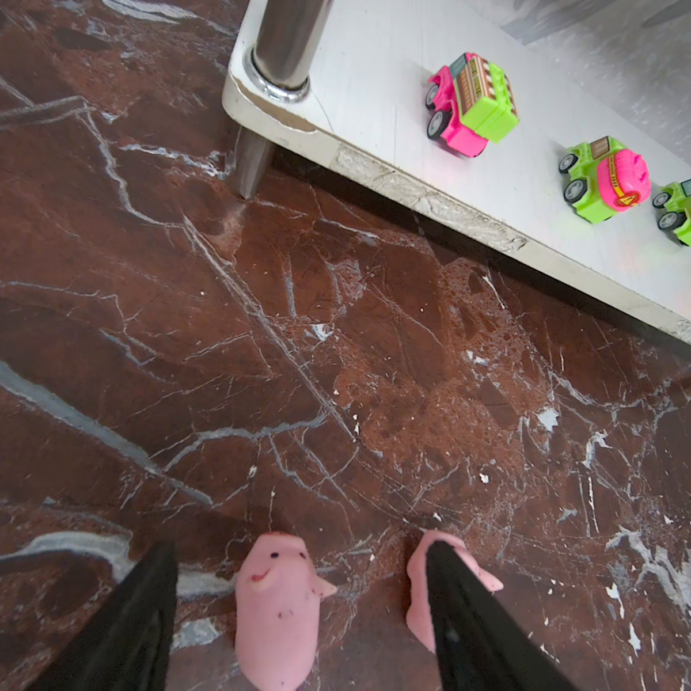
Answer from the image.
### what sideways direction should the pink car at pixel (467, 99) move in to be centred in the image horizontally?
left

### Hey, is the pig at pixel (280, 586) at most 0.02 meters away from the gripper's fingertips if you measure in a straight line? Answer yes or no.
no

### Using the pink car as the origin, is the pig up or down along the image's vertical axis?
down

